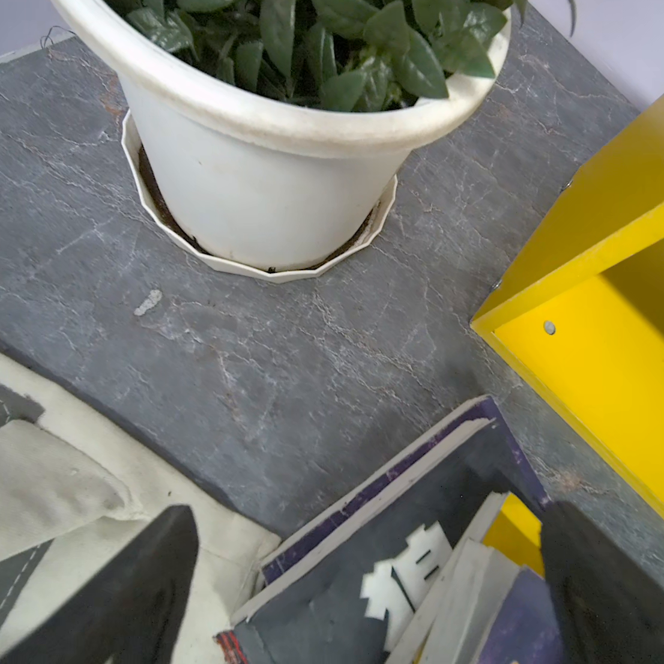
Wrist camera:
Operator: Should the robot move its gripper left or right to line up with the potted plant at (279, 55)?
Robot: Left.
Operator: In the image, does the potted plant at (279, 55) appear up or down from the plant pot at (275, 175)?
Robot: Up.
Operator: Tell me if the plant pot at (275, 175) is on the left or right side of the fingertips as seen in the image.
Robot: Left.
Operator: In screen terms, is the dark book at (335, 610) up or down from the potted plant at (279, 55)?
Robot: Down.
